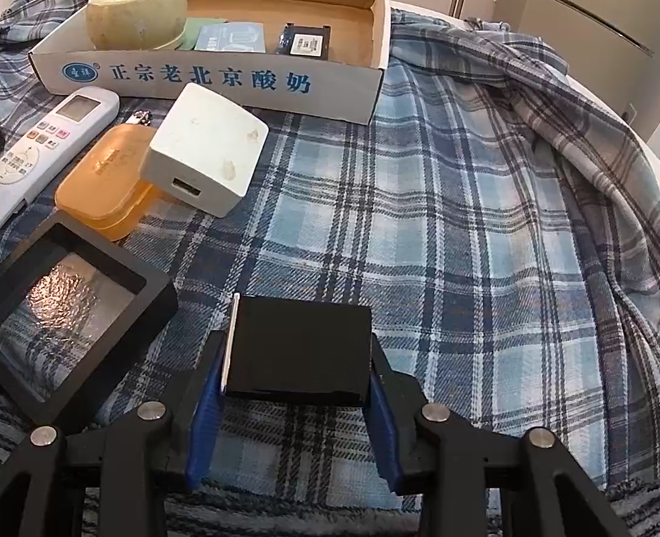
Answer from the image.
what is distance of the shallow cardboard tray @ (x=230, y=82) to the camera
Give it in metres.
0.181

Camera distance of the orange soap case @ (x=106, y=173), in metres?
0.138

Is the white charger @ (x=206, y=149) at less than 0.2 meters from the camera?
yes

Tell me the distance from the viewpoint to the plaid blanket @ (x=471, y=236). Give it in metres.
0.168

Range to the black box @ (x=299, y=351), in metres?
0.097

